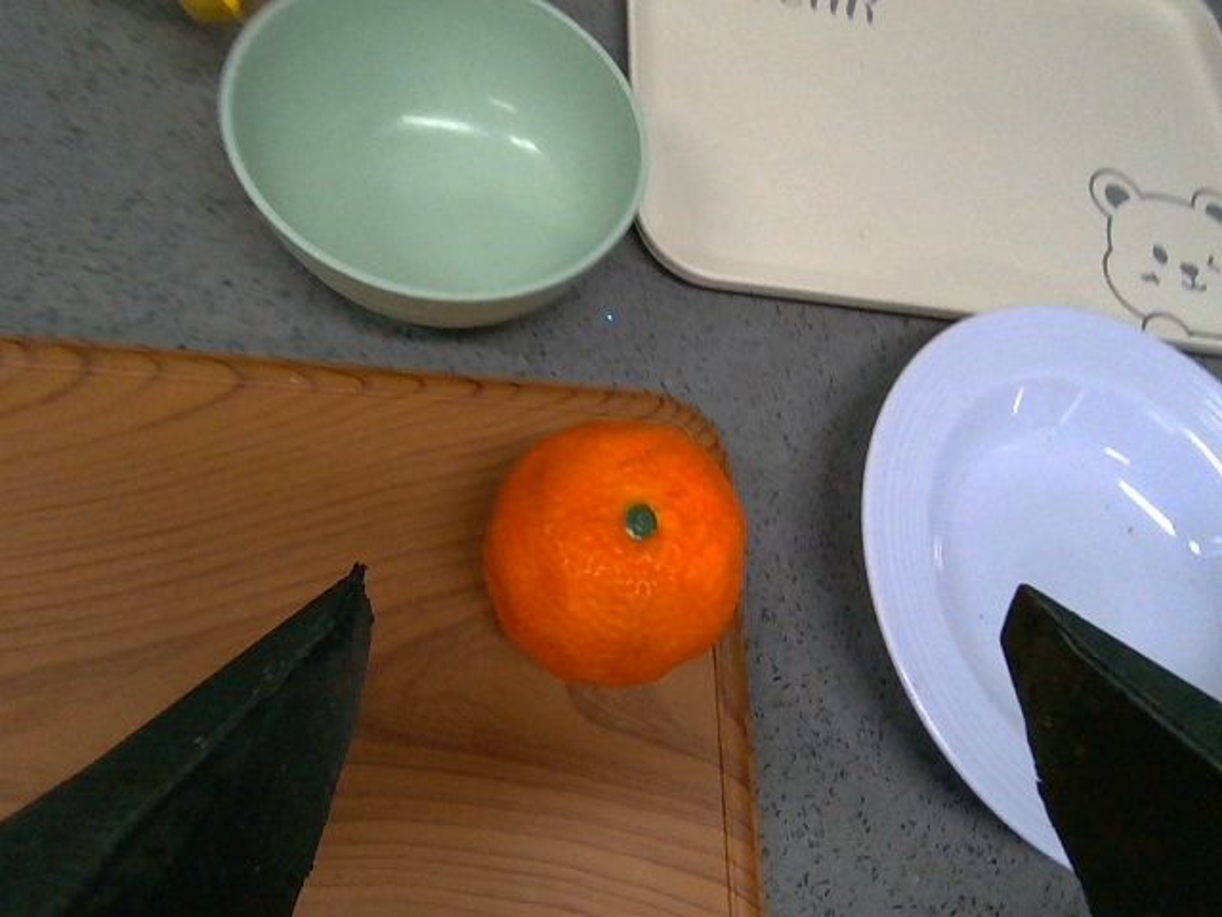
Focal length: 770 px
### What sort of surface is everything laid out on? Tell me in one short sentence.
Everything is laid out on a speckled grey surface.

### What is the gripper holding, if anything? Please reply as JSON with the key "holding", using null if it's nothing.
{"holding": null}

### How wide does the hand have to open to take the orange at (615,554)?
6.8 centimetres.

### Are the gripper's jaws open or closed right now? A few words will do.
Open, jaws wide apart

